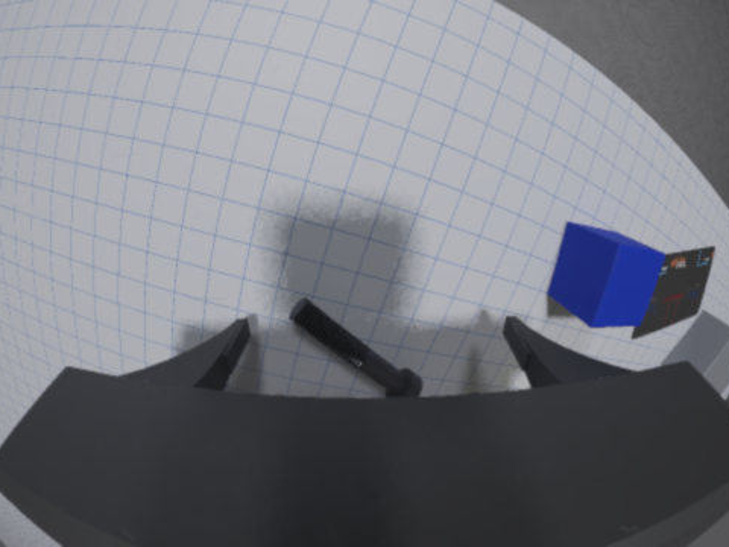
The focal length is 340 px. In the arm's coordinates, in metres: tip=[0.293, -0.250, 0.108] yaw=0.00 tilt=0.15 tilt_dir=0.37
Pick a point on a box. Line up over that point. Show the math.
Box: at (708, 350)
Where the gripper would land: (369, 303)
Gap right in the picture ≈ 0.232 m
Gap up in the picture ≈ -0.050 m
Picture right, in the arm's axes = (cos(yaw), sin(yaw)) = (cos(0.00), sin(0.00)) = (1.000, 0.000)
Picture up, in the arm's axes = (-sin(yaw), cos(yaw)) = (0.000, 1.000)
Move = gap right × picture right + gap up × picture up = 0.232 × (1.000, 0.000) + (-0.050) × (0.000, 1.000) = (0.232, -0.050) m
Target = tip + move = (0.293, -0.250) + (0.232, -0.050) = (0.525, -0.300) m
Distance to move = √(0.232² + (-0.050)²) = 0.237 m
Lined up before the move (within 0.02 m)? 0.237 ≥ 0.02, so no
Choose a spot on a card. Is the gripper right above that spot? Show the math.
Card: at (678, 290)
Where the gripper would land: (369, 303)
Gap right in the picture ≈ 0.195 m
Gap up in the picture ≈ -0.012 m (measured in the arm's xy plane; from this camera angle, the point appears above the landing spot)
Picture right, in the arm's axes = (cos(yaw), sin(yaw)) = (cos(0.00), sin(0.00)) = (1.000, 0.000)
Picture up, in the arm's axes = (-sin(yaw), cos(yaw)) = (0.000, 1.000)
Move = gap right × picture right + gap up × picture up = 0.195 × (1.000, 0.000) + (-0.012) × (0.000, 1.000) = (0.195, -0.012) m
Target = tip + move = (0.293, -0.250) + (0.195, -0.012) = (0.488, -0.262) m
Distance to move = √(0.195² + (-0.012)²) = 0.195 m
Lined up (within 0.02 m)? 0.195 ≥ 0.02, so no
